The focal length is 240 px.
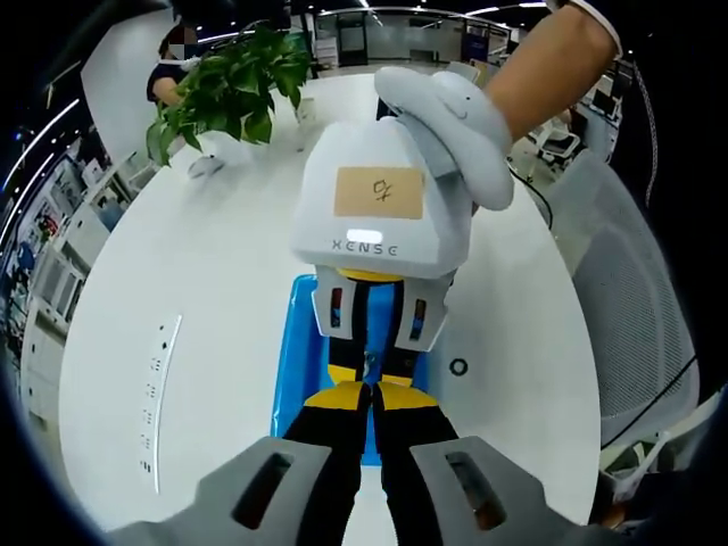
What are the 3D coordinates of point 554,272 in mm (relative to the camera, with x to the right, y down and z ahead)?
(271, -3, 275)

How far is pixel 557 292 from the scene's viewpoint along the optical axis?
257 mm

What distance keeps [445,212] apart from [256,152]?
62.5cm

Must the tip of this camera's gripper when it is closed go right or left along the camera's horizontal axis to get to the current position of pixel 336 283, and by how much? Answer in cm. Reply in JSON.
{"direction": "left", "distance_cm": 2.4}

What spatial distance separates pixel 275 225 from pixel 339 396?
31.8 centimetres

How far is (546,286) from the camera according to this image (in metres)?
0.264

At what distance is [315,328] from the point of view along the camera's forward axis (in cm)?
25.1

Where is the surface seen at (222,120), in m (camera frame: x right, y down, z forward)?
(-0.263, -0.276, 0.304)

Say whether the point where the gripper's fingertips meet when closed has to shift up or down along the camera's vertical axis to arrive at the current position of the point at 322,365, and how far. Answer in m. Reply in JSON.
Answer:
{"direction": "down", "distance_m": 0.034}

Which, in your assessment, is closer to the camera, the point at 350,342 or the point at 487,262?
the point at 350,342

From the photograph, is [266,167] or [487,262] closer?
[487,262]

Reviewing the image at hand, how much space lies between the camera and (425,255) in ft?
0.221

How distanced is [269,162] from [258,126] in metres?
0.118

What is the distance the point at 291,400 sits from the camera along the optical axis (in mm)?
184

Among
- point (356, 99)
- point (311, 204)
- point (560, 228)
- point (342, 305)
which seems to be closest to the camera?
point (311, 204)

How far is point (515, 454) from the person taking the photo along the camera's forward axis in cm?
15.8

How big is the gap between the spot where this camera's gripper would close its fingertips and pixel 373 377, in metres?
0.112

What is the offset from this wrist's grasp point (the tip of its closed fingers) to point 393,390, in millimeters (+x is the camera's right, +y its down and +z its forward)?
(7, -6, -16)

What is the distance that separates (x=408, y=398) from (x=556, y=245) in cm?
37.4

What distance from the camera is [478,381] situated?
0.210 metres

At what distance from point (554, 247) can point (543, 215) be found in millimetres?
92

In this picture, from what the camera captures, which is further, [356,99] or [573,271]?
[356,99]

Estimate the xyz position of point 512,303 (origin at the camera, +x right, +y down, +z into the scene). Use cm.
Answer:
(17.5, 3.5, 25.6)

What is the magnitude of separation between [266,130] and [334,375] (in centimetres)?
45.4

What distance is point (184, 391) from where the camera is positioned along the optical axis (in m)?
0.206

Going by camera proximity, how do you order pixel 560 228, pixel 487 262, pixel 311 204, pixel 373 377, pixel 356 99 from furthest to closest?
pixel 356 99 > pixel 560 228 > pixel 487 262 > pixel 373 377 > pixel 311 204

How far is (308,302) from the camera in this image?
244mm
